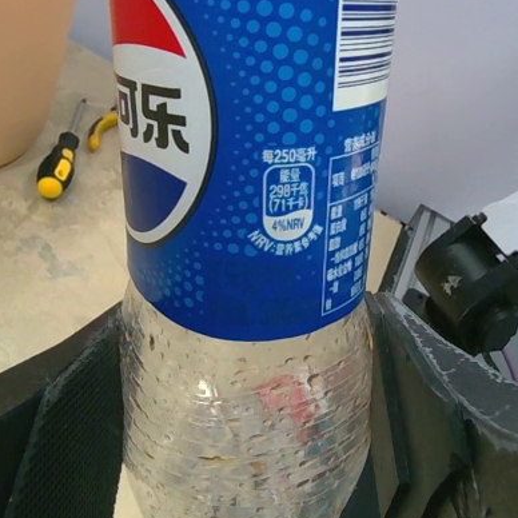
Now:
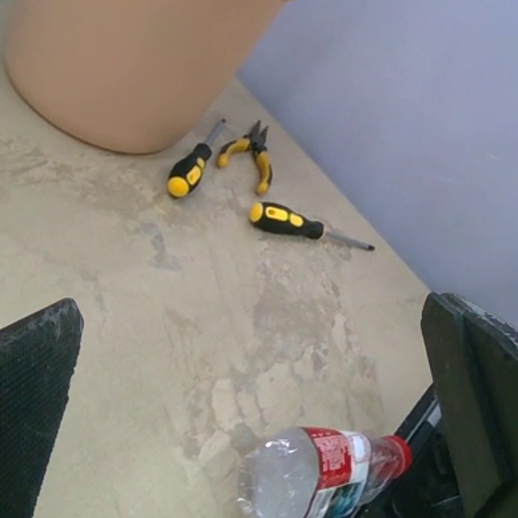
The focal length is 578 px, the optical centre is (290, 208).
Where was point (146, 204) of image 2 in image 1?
[21, 218]
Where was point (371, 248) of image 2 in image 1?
hidden
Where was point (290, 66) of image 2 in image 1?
hidden
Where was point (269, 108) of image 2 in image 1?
hidden
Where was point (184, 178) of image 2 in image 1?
[53, 176]
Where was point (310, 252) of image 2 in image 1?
hidden
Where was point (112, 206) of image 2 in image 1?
out of view
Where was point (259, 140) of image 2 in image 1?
hidden
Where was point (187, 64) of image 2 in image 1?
[0, 54]
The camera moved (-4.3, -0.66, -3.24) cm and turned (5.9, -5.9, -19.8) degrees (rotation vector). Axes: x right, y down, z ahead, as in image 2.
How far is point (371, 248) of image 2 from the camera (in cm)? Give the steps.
Match in image 1: hidden, so can't triangulate
Estimated depth ≈ 74.3 cm
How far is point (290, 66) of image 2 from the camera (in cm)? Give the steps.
Match in image 1: hidden, so can't triangulate
Estimated depth ≈ 87.9 cm
